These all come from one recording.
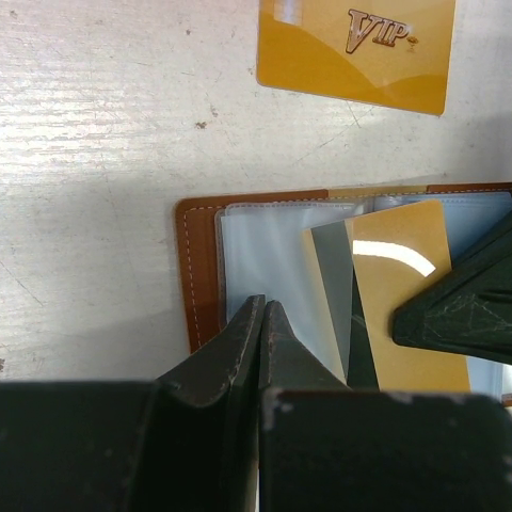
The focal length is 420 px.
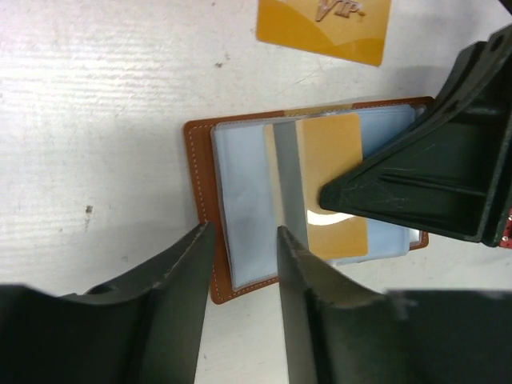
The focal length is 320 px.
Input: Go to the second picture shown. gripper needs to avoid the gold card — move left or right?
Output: Left.
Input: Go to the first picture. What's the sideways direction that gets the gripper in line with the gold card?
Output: Right.
